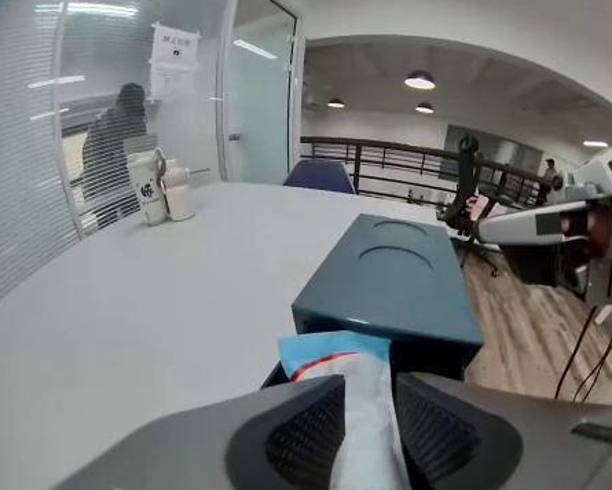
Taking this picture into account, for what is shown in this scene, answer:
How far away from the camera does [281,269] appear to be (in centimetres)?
32.8

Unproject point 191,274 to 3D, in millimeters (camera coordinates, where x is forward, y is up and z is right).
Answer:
(330, -43, -186)

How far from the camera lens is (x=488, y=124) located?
10.274 feet

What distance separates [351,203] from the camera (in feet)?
2.14

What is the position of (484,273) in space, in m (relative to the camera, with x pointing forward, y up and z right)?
(1.524, -0.231, 1.708)

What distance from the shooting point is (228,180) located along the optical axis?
68.54 inches

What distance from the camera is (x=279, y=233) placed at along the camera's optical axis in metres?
0.45

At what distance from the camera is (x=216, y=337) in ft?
0.71

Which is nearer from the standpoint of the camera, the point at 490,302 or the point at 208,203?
the point at 208,203

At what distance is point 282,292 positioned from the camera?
278 millimetres

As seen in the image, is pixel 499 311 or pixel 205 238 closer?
pixel 205 238

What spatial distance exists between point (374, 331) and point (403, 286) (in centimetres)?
5.8

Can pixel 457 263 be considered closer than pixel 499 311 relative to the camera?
Yes

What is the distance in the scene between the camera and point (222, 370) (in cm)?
17.8

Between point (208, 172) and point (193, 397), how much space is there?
1.69 meters

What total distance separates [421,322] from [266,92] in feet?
7.58

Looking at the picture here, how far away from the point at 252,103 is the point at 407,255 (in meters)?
2.07

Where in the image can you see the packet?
[363,435]
